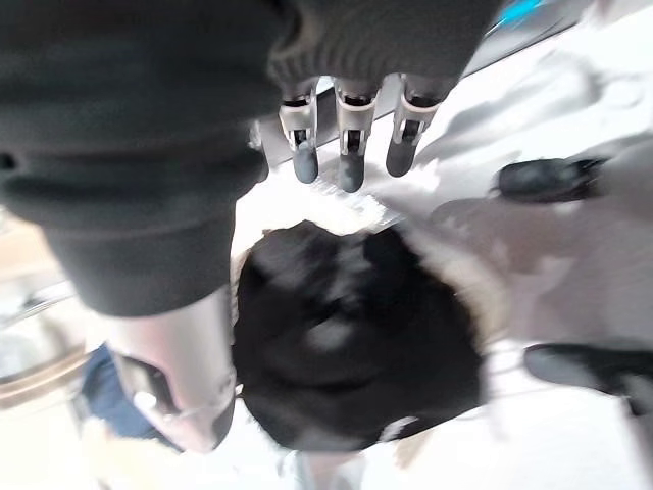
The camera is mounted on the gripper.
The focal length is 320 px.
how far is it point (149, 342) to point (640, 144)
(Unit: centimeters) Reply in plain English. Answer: About 31.8 centimetres.
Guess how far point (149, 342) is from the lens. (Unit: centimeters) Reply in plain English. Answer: Looks like 8.4 centimetres.
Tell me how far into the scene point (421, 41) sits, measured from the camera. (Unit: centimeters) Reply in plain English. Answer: Roughly 6.0 centimetres from the viewpoint.
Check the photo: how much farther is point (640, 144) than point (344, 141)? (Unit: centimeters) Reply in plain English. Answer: 5.8 centimetres, approximately.
